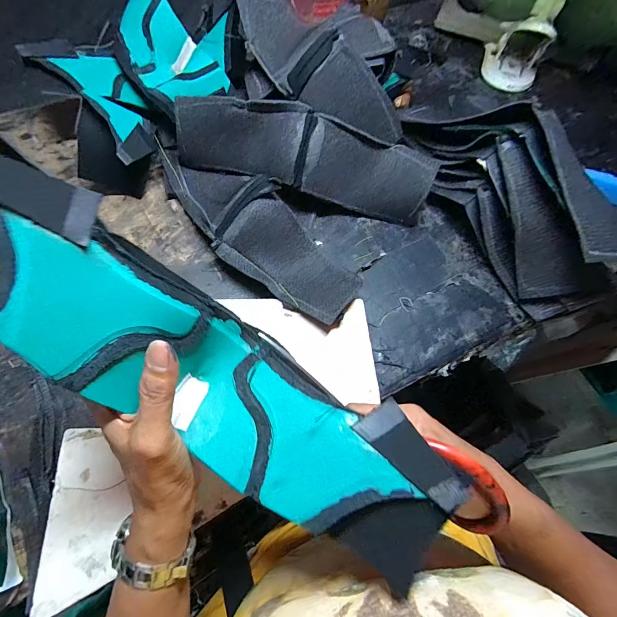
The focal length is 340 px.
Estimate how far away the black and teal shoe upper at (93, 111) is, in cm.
44.4
